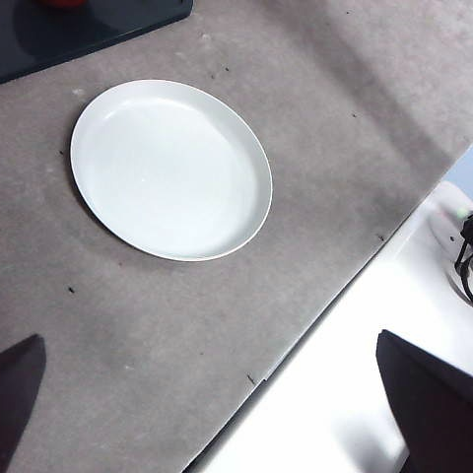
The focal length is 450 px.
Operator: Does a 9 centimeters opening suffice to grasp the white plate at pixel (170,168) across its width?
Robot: no
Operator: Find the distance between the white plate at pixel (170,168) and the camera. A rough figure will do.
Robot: 42 centimeters or so.
